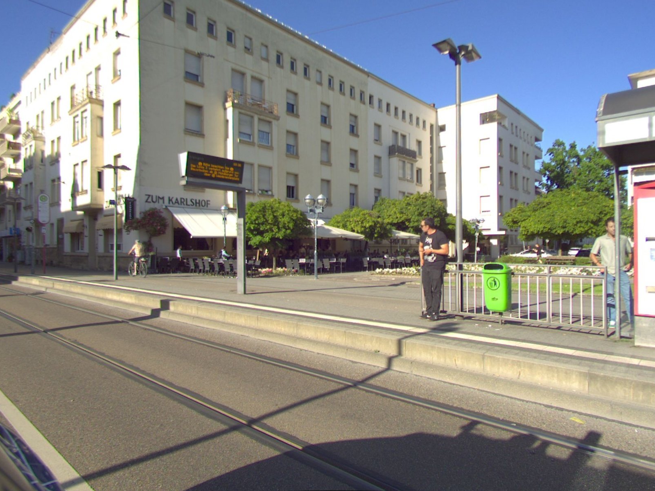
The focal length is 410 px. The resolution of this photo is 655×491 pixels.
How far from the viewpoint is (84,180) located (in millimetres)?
28359

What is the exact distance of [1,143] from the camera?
4986 cm

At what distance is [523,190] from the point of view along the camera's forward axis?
5351 centimetres

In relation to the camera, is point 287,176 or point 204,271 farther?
point 287,176

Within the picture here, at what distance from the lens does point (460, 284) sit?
673 centimetres

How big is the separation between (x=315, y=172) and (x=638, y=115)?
1242 inches

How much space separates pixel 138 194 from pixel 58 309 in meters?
14.7

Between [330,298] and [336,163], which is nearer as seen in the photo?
[330,298]

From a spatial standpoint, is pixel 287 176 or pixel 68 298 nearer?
pixel 68 298

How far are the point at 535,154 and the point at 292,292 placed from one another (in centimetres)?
5583

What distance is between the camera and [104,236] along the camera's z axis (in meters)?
27.9

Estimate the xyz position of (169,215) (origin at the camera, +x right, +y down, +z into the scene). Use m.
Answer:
(-9.69, -1.81, 25.42)

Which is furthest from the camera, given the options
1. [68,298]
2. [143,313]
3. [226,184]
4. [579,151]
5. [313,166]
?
[579,151]

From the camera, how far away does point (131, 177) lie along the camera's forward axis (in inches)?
978

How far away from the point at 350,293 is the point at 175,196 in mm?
17510

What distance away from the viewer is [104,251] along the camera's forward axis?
27873 mm

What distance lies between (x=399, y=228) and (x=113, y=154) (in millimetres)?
23732

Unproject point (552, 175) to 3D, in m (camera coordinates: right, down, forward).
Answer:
(38.66, -11.72, 68.85)

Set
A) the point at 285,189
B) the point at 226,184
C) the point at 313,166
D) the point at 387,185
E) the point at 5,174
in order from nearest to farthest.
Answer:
the point at 226,184 → the point at 285,189 → the point at 313,166 → the point at 387,185 → the point at 5,174

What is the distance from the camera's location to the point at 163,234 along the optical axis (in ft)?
81.1

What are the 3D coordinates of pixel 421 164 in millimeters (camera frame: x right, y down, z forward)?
(11308, -9340, 48296)

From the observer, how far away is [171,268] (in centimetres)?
2340

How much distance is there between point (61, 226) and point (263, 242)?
22565 millimetres
